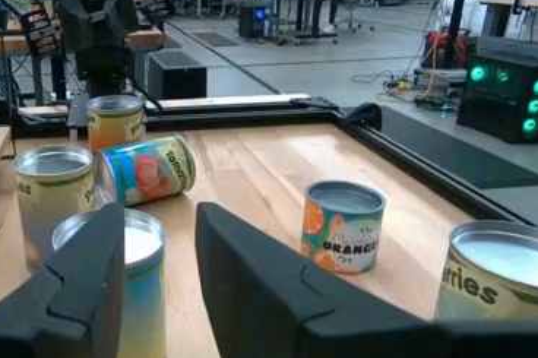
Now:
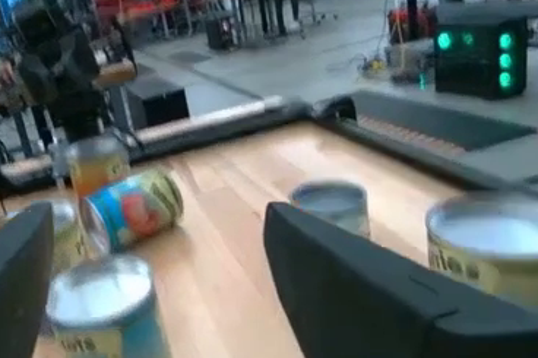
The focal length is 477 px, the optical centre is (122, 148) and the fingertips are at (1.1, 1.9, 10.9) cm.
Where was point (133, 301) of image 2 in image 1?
[141, 257]
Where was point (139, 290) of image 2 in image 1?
[148, 247]
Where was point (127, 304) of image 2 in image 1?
[136, 258]
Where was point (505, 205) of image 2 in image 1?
[533, 237]
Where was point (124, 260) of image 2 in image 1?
[137, 216]
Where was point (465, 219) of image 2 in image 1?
[489, 244]
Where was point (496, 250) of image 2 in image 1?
[518, 278]
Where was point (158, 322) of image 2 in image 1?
[160, 282]
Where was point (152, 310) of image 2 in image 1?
[157, 269]
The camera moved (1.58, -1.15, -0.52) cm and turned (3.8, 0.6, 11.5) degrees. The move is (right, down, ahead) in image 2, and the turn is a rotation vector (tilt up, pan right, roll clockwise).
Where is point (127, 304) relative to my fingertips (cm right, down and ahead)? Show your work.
Same point in image 1: (136, 258)
Lens distortion: small
With the camera's turn undone = (136, 258) rotated by (-3.8, -0.6, -11.5) degrees = (156, 287)
Parallax in x = 156 − 127 = 29 px
Pixels from centre = 156 − 122 = 34 px
Depth = (focal length × move right − pixels from centre × move ahead) / parallax = (477 × 1.58 − 34 × (-0.52)) / 29 = (753.66 − (-17.68)) / 29 = 771.34 / 29 = 26.6 cm
Right of the camera = (x − centre x) × depth / focal length = (127 − 122) × 26.6 / 477 = 0.3 cm
Down from the camera = (y − centre y) × depth / focal length = (304 − 148) × 26.6 / 477 = 8.7 cm
From the fingertips = (right, down, depth) − fingertips = (0.3, 8.7, 26.6) − (1.1, 1.9, 10.9) = (-0.8, 6.8, 15.7) cm
Would closing now pinch that exact spot? no
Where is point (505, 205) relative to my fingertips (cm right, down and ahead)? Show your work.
Same point in image 1: (533, 237)
Lens distortion: small
With the camera's turn undone = (533, 237) rotated by (-3.8, -0.6, -11.5) degrees = (541, 185)
Parallax in x = 541 − 505 = 36 px
Pixels from centre = 541 − 122 = 419 px
Depth = (focal length × move right − pixels from centre × move ahead) / parallax = (477 × 1.58 − 419 × (-0.52)) / 36 = (753.66 − (-217.88)) / 36 = 971.54 / 36 = 27.0 cm
Right of the camera ≈ 22.0 cm
Down from the camera ≈ 3.3 cm
From the fingertips = (right, down, depth) − fingertips = (22.0, 3.3, 27.0) − (1.1, 1.9, 10.9) = (20.9, 1.4, 16.1) cm
Would closing now pinch that exact spot? no
